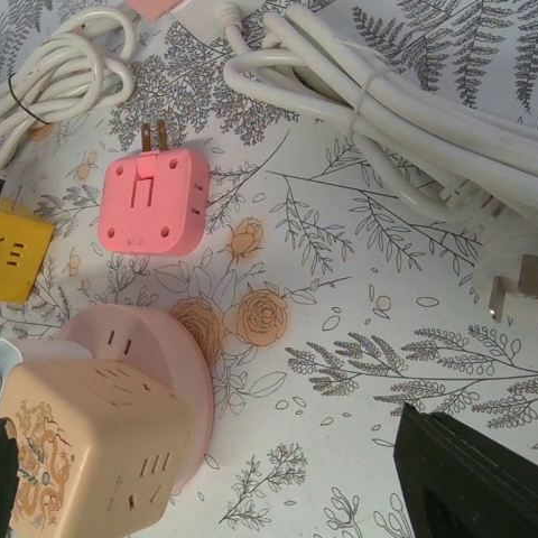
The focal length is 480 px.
Placing a thin print of this photo face up on a lightbox and looking down, which side would the pink plug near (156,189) appear on: left or right?
Answer: left
Which side should I shove the pink plug from, right or left, so it slides out of the frame across the more distant side edge?
Answer: left
